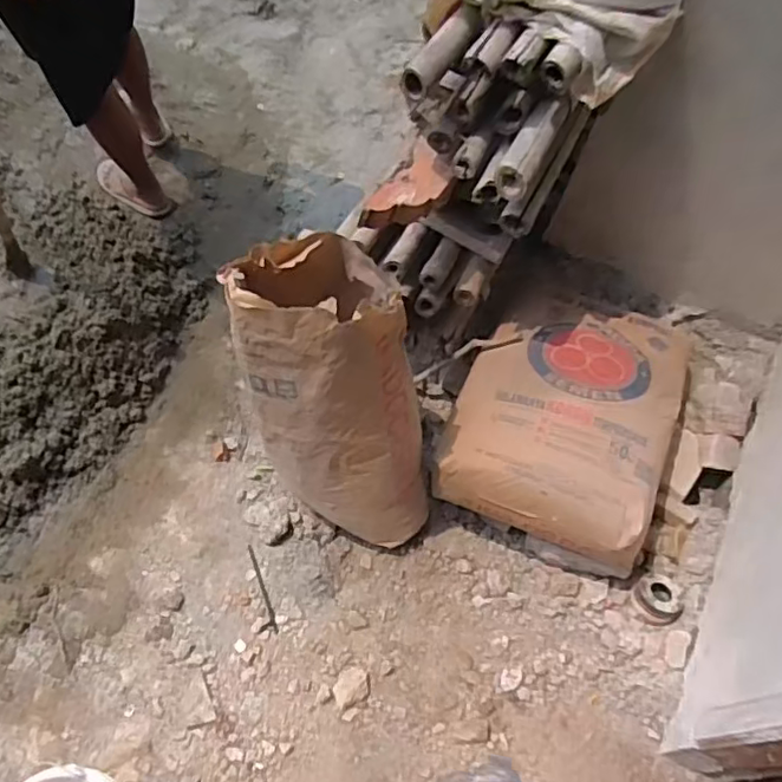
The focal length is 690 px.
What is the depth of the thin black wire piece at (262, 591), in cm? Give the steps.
Endpoints: (252, 544), (270, 629)
Real span ≈ 16.7 cm
Span in pixels = sqrt((270 - 252)^2 + (629 - 544)^2) = 87 px
Distance = focal length * real span / span in pixels = 690 * 16.7 / 87 = 132.4 cm
